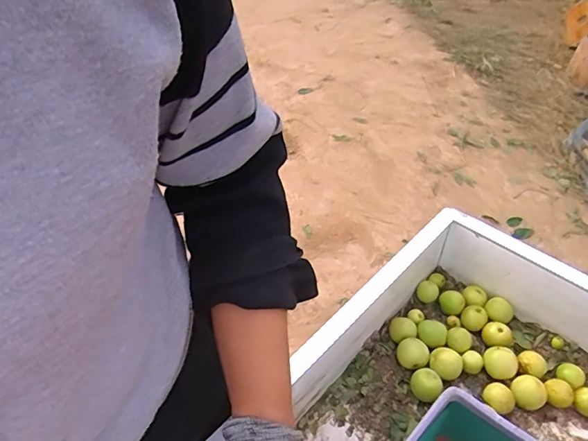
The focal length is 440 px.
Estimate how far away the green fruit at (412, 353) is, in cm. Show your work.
Edges: (395, 353), (429, 353)
Real size ≈ 4.1 cm
Size in the image = 429 − 395 = 34 px
Distance = focal length × real size / size in the image = 440 × 4.1 / 34 = 53.1 cm
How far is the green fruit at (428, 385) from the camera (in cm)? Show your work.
Edges: (426, 367), (426, 403)
Real size ≈ 4.1 cm
Size in the image = 403 − 367 = 36 px
Distance = focal length × real size / size in the image = 440 × 4.1 / 36 = 50.1 cm
